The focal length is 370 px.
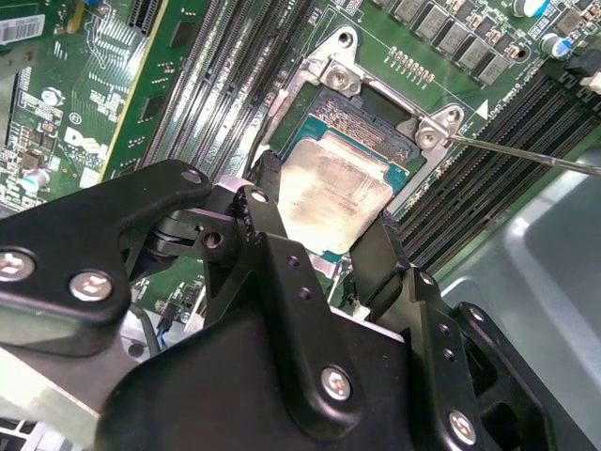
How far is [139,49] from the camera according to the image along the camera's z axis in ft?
0.478

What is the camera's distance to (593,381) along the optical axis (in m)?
0.127

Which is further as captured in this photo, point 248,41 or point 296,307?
point 248,41

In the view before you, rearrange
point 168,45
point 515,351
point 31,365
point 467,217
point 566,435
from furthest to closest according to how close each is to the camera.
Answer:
point 467,217, point 168,45, point 515,351, point 566,435, point 31,365

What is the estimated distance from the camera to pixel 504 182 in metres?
0.173

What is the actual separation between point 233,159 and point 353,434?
131 mm

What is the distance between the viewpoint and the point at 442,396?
2.81 inches

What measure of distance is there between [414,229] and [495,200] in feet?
0.132

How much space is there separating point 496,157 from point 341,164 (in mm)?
77

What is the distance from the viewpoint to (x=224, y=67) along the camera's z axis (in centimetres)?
14.7

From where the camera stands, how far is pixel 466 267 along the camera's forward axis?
0.200m

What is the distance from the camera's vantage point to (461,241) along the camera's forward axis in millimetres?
193

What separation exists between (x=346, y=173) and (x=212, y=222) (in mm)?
57

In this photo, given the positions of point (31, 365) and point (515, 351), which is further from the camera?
point (515, 351)

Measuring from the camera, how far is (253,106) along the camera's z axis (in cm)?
15.6

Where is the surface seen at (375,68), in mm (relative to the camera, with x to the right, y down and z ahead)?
(30, -62, 147)

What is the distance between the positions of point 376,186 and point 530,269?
0.291 ft

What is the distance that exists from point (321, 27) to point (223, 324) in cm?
11.7

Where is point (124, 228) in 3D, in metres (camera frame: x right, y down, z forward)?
(-0.036, 0.001, 0.076)

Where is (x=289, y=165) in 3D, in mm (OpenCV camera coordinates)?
(-3, -21, 137)

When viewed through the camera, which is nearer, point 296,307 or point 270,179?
point 296,307

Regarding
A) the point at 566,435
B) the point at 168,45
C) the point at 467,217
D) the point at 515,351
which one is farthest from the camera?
the point at 467,217

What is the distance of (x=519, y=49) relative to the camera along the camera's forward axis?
5.58 inches
